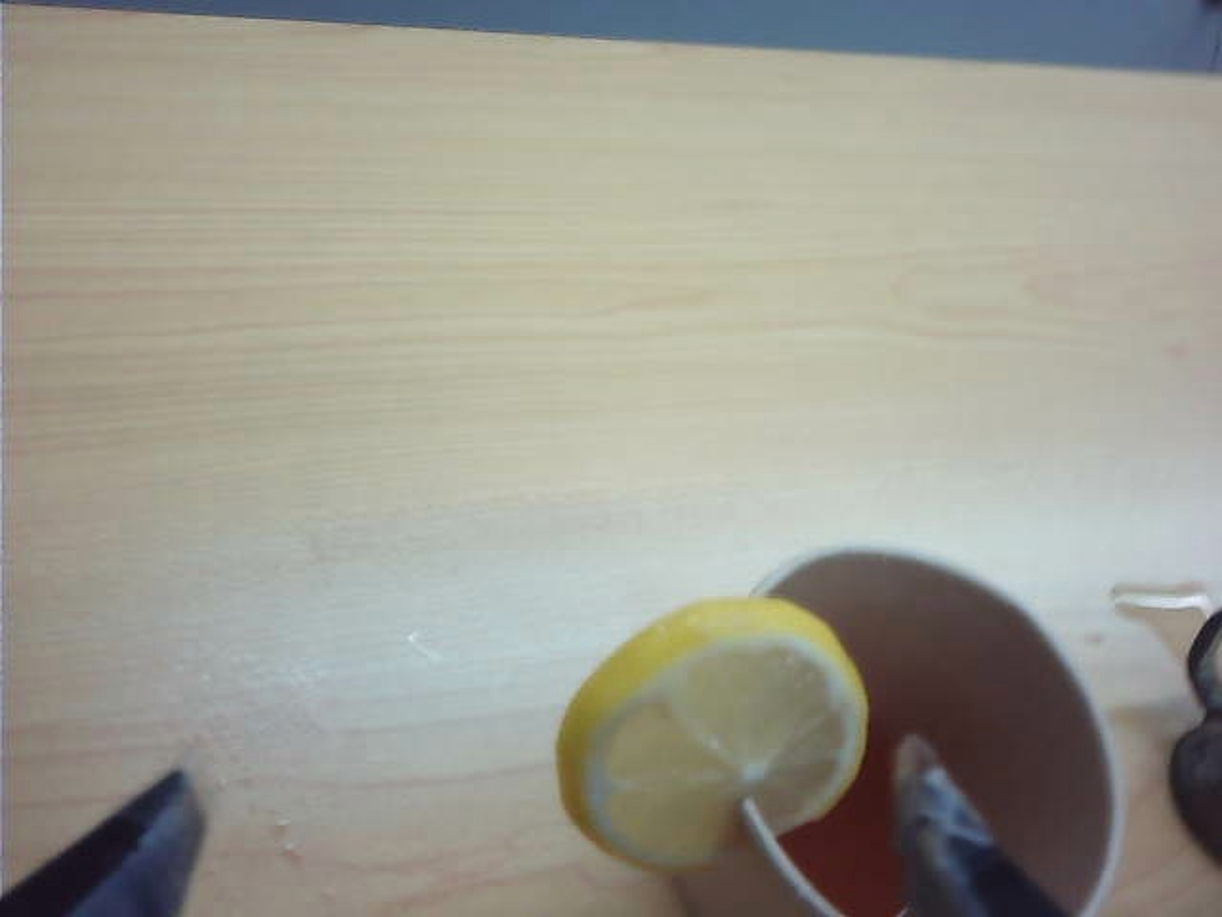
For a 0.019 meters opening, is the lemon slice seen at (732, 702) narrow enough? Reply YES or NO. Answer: NO.
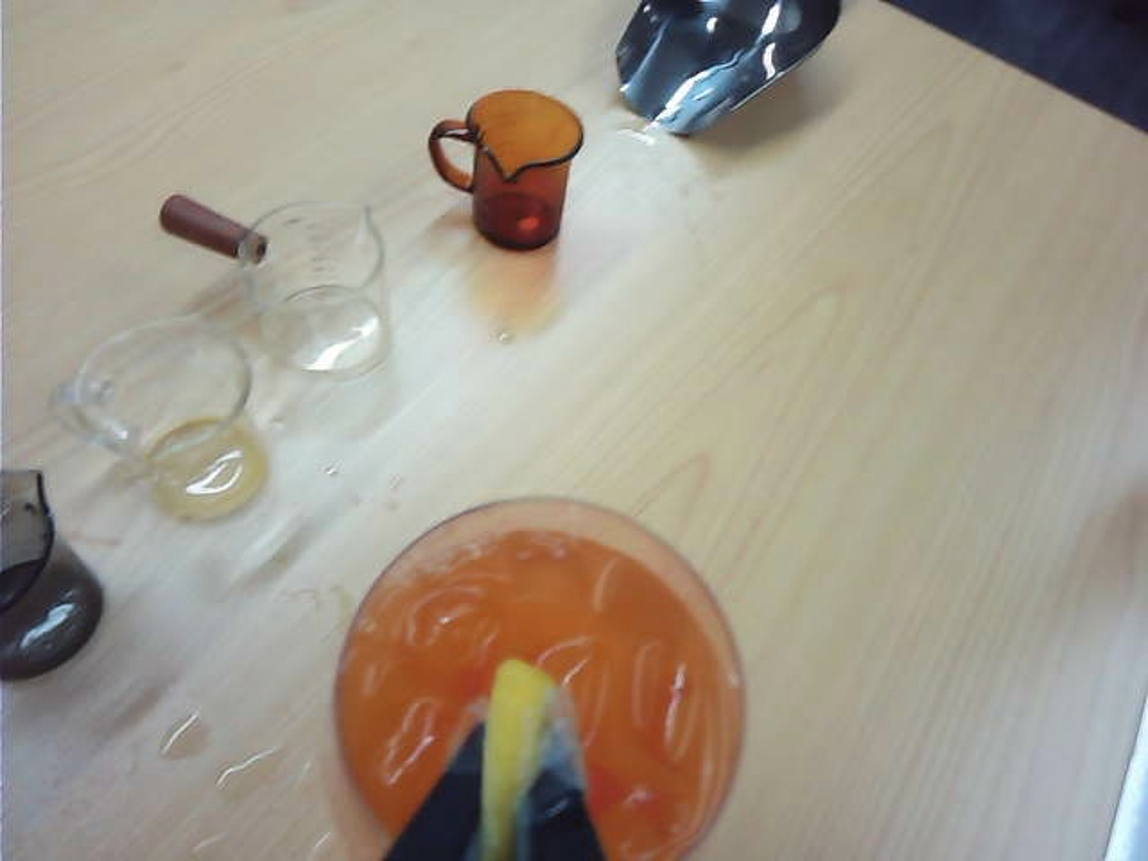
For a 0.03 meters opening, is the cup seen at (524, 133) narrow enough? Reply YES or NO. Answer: NO.
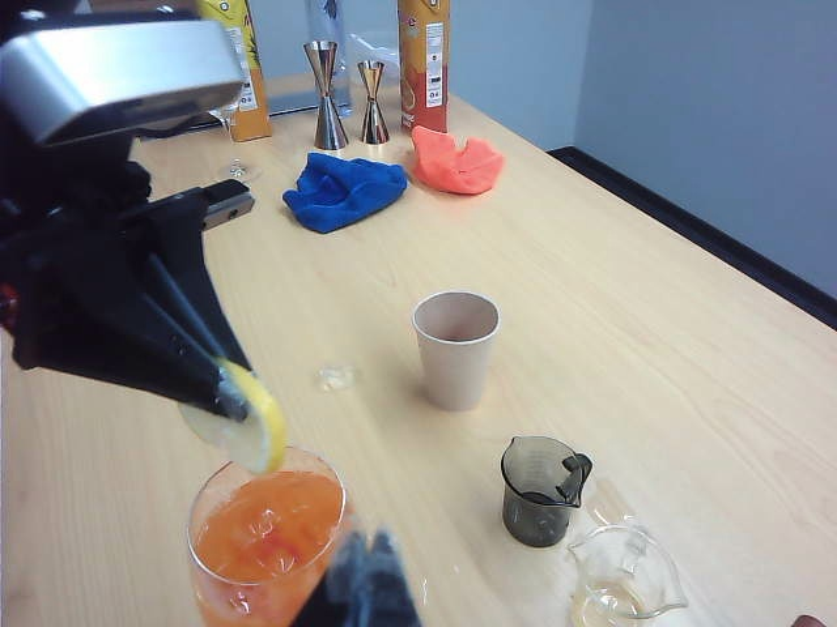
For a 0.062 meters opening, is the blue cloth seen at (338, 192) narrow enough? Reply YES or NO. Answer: NO.
